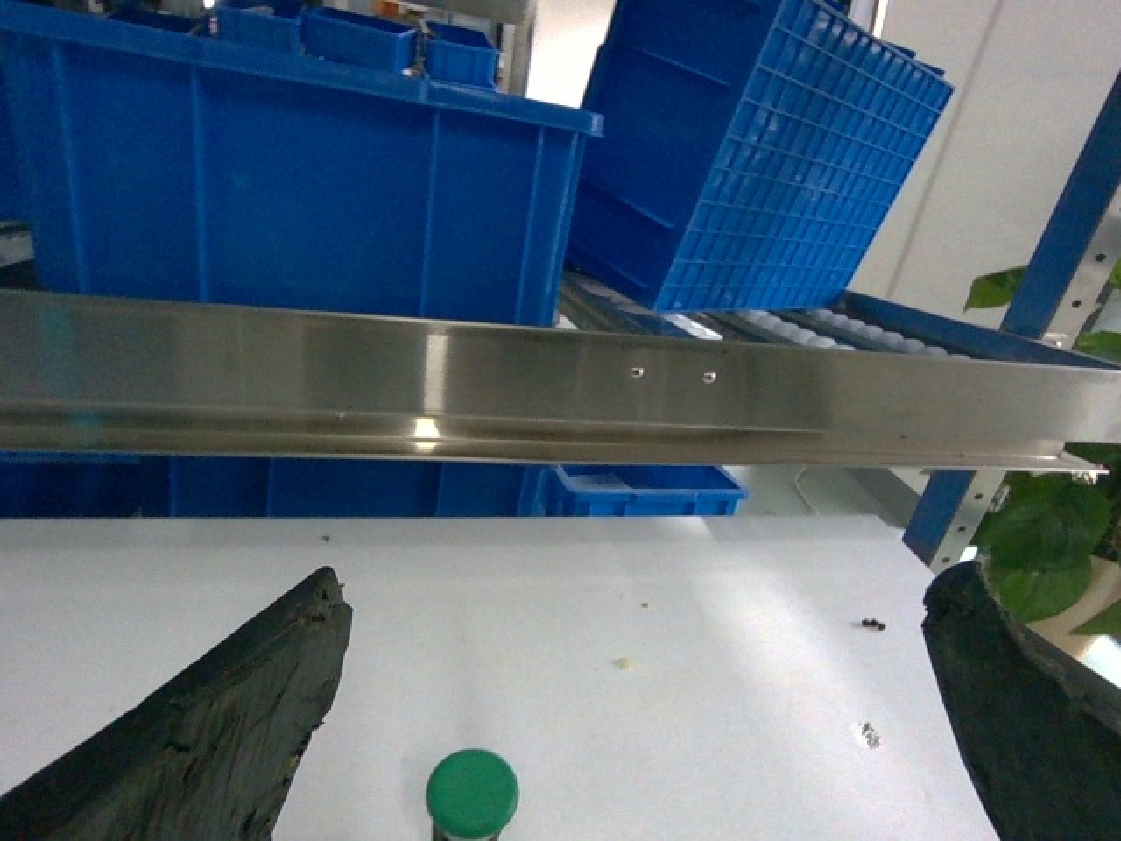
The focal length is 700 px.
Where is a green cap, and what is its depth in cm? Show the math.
Position in the image: (473, 787)
Endpoints: (426, 793), (517, 793)
Size in the image = 517 − 426 = 91 px
True size ≈ 3.7 cm
Distance = focal length × true size / size in the image = 700 × 3.7 / 91 = 28.5 cm
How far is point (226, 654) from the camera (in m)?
0.077
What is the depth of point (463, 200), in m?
0.445
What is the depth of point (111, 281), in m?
0.418
